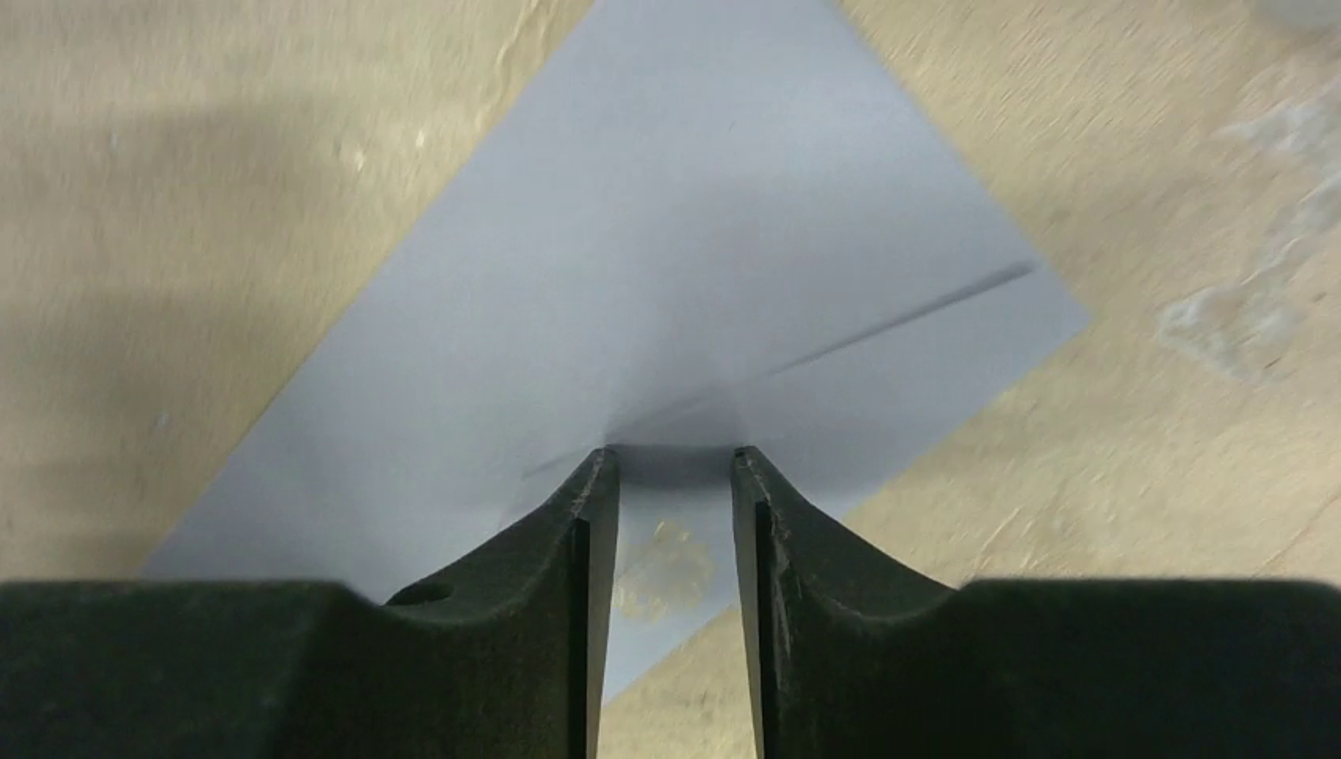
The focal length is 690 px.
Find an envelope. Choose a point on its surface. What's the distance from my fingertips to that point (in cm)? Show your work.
Where the fingertips would meet: at (674, 510), depth ≈ 14.8 cm
Envelope: at (713, 268), depth ≈ 13.7 cm
Ahead = object depth - fingertip depth = 13.7 - 14.8 = -1.1 cm
Right of the fingertips ≈ 0.8 cm
Down from the fingertips ≈ -5.0 cm
Straight-line distance = sqrt(ahead^2 + right^2 + down^2) = sqrt((-1.1)^2 + 0.8^2 + (-5.0)^2) = 5.2 cm
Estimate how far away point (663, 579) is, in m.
0.167
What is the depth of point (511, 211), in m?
0.132
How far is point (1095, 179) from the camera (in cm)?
13.1
